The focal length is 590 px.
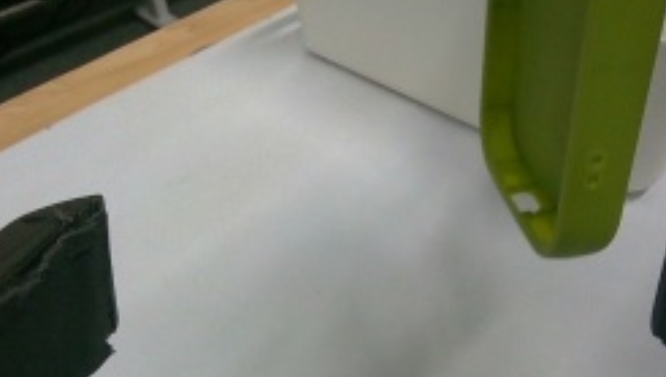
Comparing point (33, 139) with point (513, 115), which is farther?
point (33, 139)

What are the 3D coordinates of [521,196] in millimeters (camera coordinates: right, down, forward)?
(54, 2, 168)

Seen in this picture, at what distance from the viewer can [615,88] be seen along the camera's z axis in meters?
0.112

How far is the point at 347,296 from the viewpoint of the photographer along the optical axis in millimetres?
280

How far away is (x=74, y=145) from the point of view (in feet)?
1.260

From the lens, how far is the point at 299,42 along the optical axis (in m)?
0.462

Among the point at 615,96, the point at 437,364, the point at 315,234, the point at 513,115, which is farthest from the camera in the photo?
the point at 315,234

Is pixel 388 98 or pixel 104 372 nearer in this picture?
pixel 104 372

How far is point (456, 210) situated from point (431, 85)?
3.52 inches

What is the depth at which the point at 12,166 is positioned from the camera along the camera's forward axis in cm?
37.3

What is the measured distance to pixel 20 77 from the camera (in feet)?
5.669

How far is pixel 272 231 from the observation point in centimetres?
31.4

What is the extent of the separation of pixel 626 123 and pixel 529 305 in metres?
0.172

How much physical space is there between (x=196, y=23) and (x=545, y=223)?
461 millimetres

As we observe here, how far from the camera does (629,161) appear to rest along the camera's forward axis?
0.389 ft

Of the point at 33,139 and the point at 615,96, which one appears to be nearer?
the point at 615,96

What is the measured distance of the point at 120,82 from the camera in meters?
0.475

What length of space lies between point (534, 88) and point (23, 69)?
1897 millimetres

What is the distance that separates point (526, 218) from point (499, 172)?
2.9 centimetres

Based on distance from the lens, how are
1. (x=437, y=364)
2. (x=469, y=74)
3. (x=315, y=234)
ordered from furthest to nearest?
(x=469, y=74), (x=315, y=234), (x=437, y=364)

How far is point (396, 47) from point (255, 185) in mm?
123

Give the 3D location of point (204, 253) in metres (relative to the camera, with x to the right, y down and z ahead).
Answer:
(-0.067, 0.034, 0.307)

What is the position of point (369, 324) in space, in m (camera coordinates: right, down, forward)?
(0.017, 0.062, 0.268)
